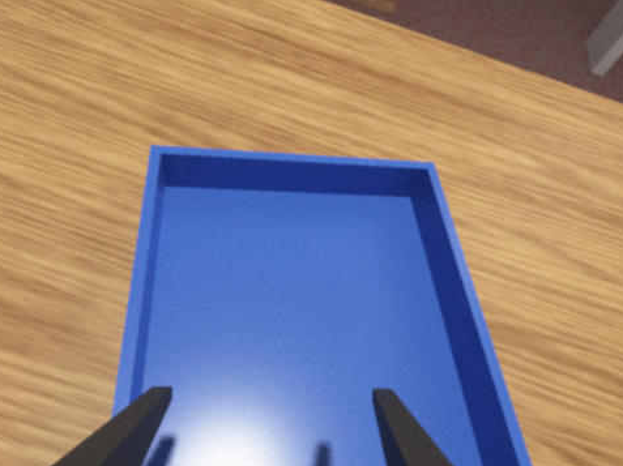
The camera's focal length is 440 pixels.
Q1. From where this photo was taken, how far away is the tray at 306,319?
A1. About 24 centimetres.

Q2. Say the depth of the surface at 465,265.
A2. About 24 centimetres.

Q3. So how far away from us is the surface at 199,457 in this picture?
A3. About 19 centimetres.

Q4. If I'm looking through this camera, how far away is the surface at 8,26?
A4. About 32 centimetres.

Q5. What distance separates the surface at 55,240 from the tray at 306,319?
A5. About 15 centimetres.

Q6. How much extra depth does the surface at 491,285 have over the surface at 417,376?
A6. About 5 centimetres.

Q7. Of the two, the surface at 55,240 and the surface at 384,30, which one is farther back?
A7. The surface at 384,30.

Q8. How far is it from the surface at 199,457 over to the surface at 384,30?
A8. About 39 centimetres.

